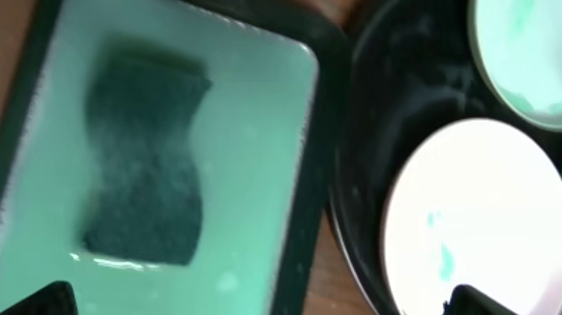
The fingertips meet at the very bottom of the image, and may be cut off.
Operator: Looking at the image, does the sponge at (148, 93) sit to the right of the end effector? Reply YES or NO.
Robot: NO
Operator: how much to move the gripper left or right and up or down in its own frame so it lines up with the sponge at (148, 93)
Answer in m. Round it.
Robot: left 0.07, down 0.03
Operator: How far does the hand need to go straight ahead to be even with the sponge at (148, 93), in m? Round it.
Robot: 0.20
